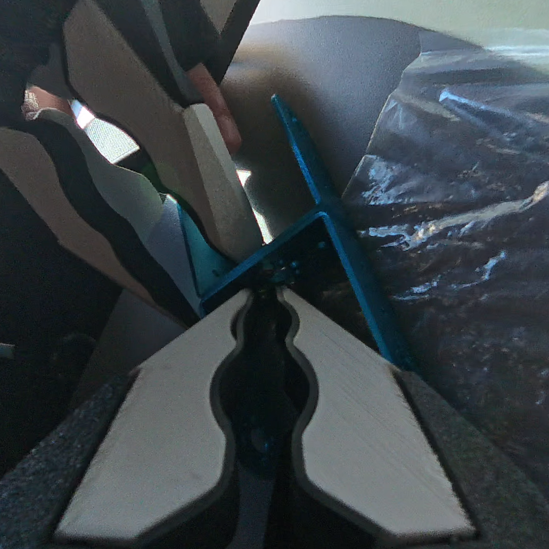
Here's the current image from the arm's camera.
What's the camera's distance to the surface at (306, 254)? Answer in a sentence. The estimated depth of the surface at (306, 254) from the camera is 0.148 metres.
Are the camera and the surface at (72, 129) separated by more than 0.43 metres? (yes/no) No
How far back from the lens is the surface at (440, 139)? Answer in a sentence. The surface at (440, 139) has a depth from the camera of 0.148 metres.
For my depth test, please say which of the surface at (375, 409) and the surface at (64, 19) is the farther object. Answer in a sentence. For the surface at (375, 409) versus the surface at (64, 19), the deeper object is the surface at (64, 19).
